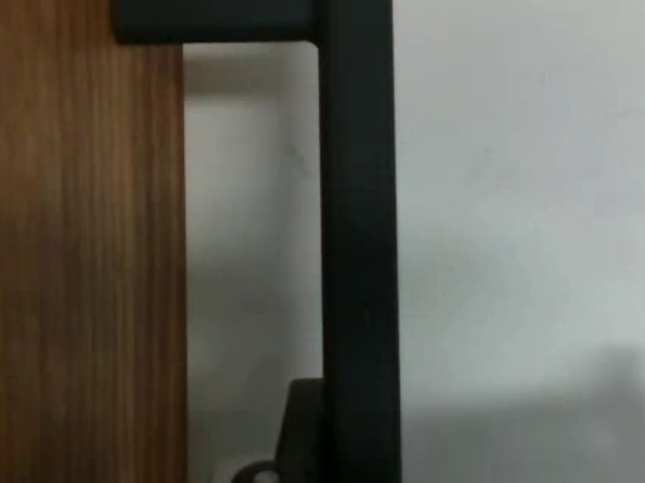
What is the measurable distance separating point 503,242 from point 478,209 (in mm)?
11

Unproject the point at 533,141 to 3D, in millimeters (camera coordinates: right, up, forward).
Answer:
(55, 26, 235)

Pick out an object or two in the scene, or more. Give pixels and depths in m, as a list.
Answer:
- black handle (358, 228): 0.154 m

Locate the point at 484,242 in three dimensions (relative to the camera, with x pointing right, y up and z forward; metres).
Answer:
(0.042, 0.000, 0.234)

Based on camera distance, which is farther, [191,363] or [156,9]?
[191,363]

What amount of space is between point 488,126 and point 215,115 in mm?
73

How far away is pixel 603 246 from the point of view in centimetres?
23.0

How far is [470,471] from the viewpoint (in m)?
0.23

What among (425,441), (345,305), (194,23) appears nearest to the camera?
(345,305)

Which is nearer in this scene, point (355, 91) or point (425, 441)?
point (355, 91)

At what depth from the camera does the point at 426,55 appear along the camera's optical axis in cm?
24.2

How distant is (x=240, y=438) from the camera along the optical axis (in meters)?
0.24

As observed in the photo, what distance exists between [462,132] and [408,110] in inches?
0.61

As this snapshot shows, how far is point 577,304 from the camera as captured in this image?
9.02 inches

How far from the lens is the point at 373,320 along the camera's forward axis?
152mm

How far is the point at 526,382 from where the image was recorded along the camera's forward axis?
0.23 meters

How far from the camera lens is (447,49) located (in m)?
0.24
